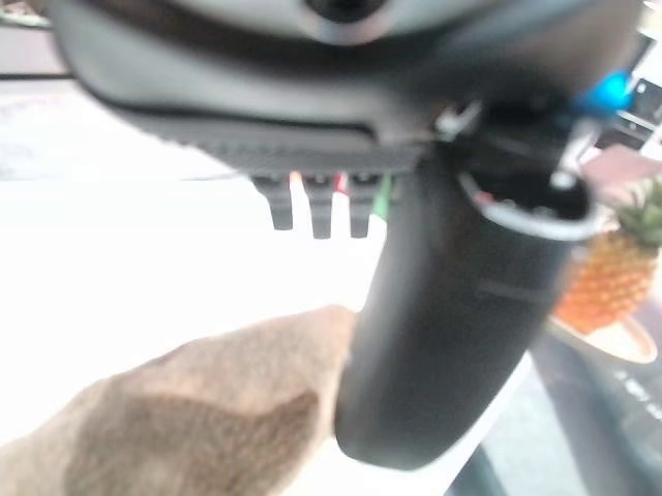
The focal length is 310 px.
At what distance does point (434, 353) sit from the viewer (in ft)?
0.204

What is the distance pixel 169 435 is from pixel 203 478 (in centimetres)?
1.9

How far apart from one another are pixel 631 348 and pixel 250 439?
0.448m

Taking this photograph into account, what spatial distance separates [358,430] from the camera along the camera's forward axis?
3.31 inches

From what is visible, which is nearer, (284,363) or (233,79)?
(233,79)

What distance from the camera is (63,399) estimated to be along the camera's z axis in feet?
0.471

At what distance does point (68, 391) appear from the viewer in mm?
147

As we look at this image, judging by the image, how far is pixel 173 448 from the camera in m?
0.108

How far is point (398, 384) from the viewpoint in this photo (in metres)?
0.070

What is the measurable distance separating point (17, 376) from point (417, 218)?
19.7 cm

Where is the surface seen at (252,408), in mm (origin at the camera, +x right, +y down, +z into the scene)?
(-36, 57, 120)

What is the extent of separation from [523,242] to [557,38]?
2.7 cm

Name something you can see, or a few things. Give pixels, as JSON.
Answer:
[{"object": "cloth", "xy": [196, 414]}]

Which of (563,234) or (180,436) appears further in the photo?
(180,436)

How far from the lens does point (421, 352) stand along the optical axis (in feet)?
0.207

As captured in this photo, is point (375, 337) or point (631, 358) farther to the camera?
point (631, 358)

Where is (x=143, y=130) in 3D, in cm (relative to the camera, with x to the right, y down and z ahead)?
(-3.5, -2.3, 5.5)

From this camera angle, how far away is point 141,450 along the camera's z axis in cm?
10.6
